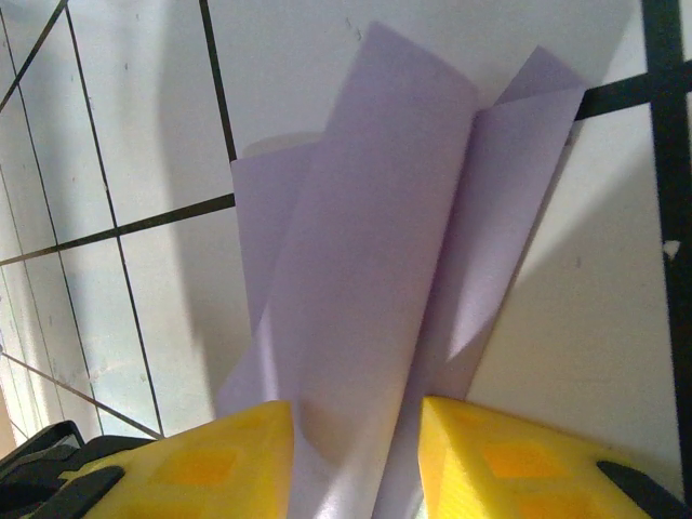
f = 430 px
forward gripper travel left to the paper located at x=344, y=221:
0.7 in
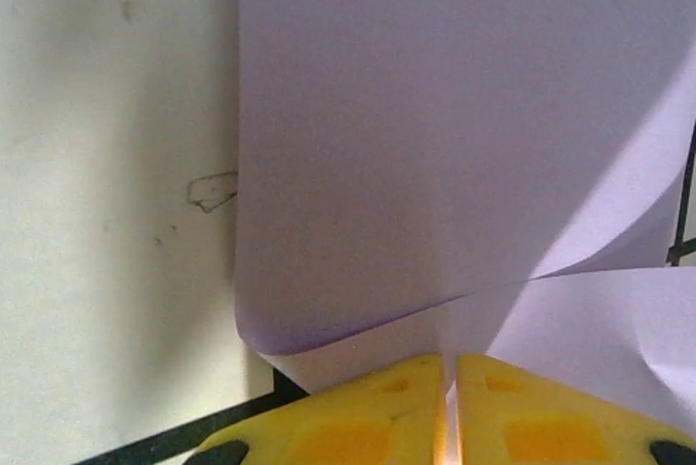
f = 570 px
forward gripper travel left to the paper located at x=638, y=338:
1.0 in
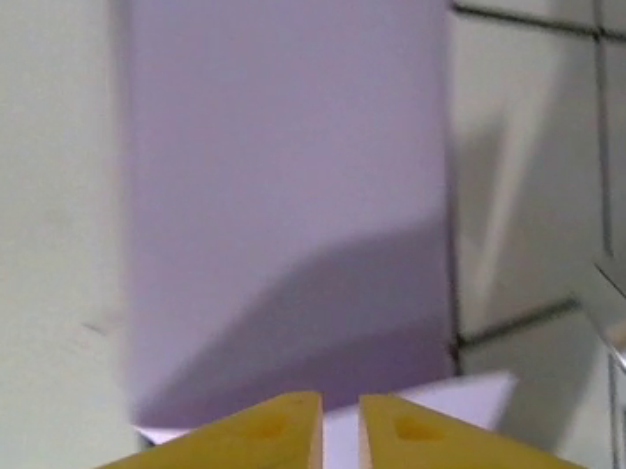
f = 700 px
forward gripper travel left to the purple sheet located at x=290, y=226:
2.8 in
